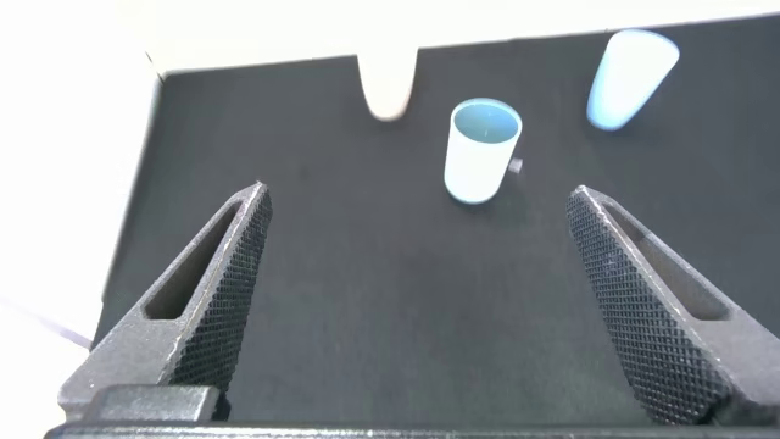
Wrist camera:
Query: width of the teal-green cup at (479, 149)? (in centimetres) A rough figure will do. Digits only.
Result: 7
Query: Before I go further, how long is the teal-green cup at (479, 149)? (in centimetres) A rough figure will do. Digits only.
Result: 11
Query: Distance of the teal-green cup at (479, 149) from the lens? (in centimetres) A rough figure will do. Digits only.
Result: 39
